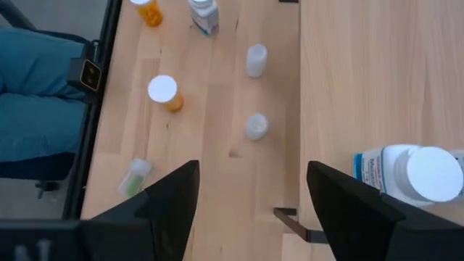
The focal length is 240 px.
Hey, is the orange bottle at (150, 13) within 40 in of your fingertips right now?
yes

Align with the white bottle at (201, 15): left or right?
left

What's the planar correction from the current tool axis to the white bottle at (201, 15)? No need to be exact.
6 cm to the left, 10 cm up

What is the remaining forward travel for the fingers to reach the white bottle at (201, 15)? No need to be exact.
34 cm

